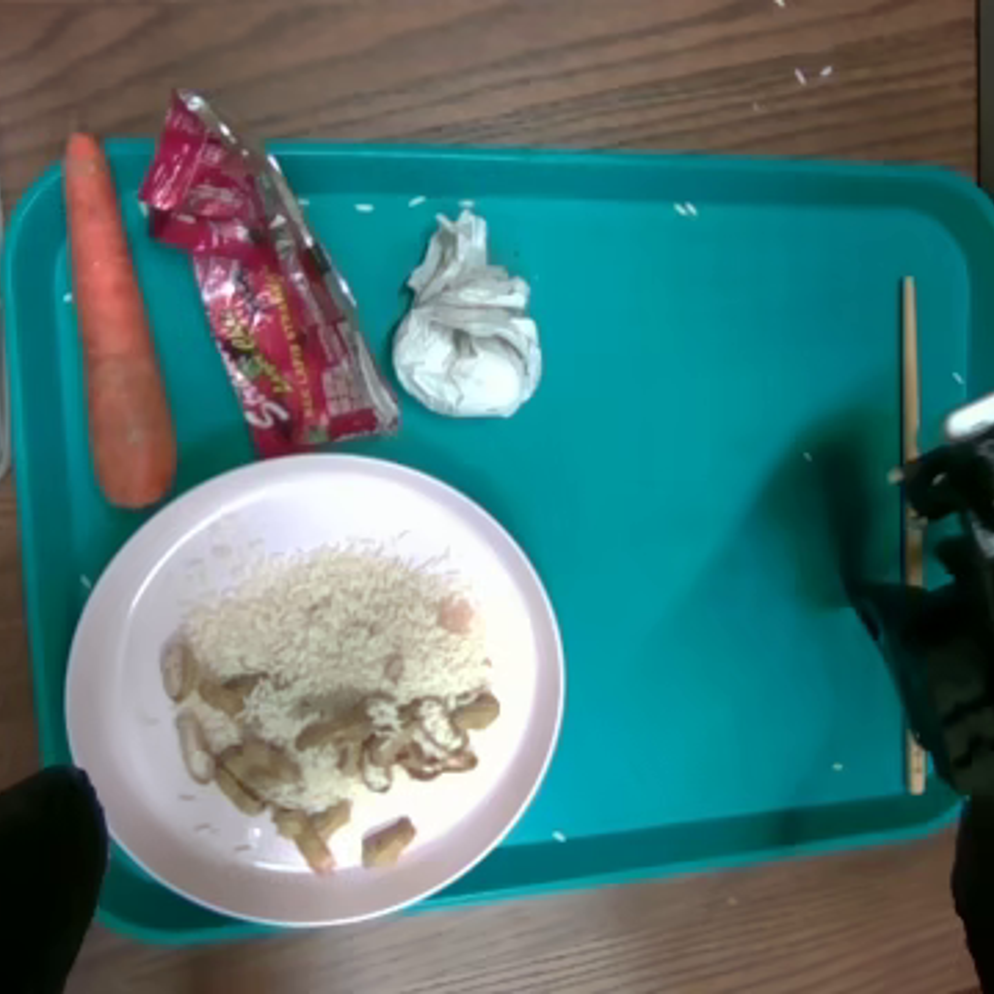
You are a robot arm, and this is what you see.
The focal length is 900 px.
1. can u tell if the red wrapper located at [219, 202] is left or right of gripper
left
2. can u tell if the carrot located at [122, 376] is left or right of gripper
left
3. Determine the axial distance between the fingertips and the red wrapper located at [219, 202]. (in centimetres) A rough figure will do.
24
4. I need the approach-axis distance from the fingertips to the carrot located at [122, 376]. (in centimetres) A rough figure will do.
22
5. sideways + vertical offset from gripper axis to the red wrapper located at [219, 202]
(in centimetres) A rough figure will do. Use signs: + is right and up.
-10, 3
